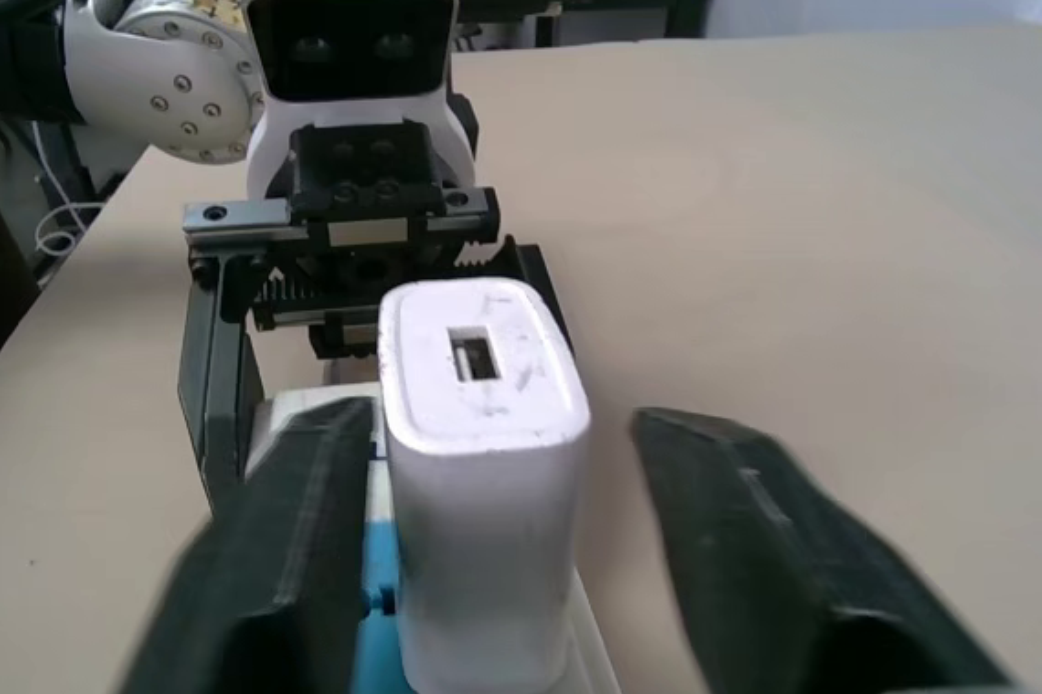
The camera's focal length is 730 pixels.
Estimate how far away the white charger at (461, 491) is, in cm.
8.5
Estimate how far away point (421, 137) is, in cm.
17.7
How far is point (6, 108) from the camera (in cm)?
24.9
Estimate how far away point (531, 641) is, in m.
0.097
